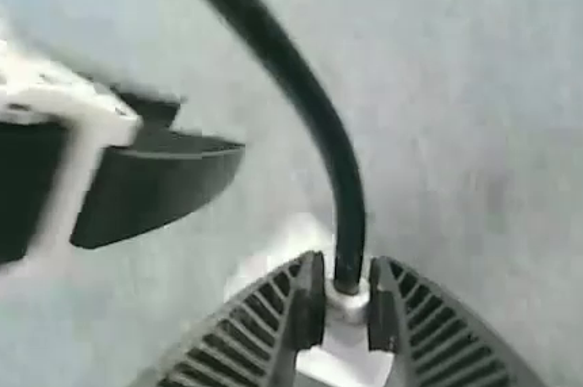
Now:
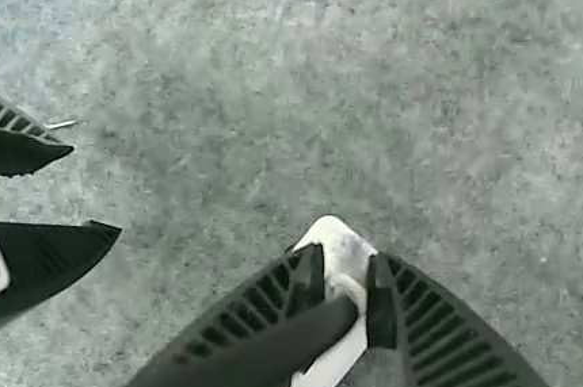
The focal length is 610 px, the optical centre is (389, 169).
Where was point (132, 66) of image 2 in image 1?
hidden
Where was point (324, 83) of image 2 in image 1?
[312, 166]
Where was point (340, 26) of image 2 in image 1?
hidden
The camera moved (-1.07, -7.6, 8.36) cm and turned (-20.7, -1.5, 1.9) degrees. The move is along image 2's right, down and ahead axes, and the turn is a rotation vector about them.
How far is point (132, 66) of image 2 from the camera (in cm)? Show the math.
In image 1: hidden, so can't triangulate
Depth ~ 19.4 cm
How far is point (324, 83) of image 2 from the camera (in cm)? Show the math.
In image 1: (312, 166)
Lens distortion: small
Corrected for the turn = (312, 166) rotated by (20.7, 1.5, -1.9) degrees = (320, -62)
Shift in y = -62 - 83 = -145 px
Pixels from centre = -62 - 169 = -231 px
Depth = (focal length * move down - pixels from centre * move ahead) / shift = (610 * (-7.6) - (-231) * 8.36) / (-145) = (-4636 - (-1931.16)) / (-145) = -2704.84 / (-145) = 18.7 cm
